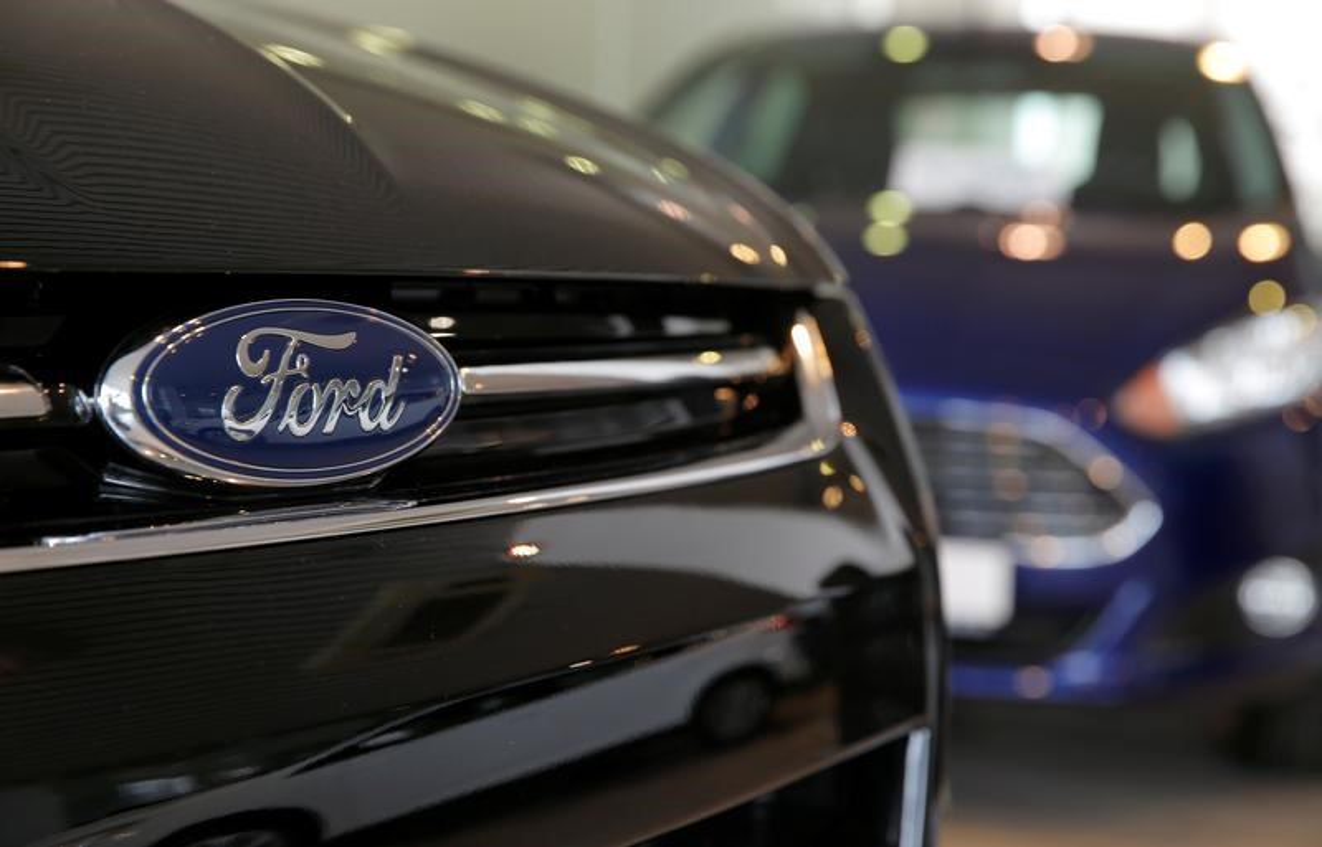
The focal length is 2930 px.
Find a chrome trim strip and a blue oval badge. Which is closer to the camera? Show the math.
Chrome trim strip: at (618, 373), depth ≈ 147.4 cm
Blue oval badge: at (281, 393), depth ≈ 133.7 cm
Depths: 133.7 < 147.4
Closer to the camera: blue oval badge
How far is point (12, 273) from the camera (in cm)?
128.2
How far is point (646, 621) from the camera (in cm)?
143.1
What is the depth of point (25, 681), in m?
1.253
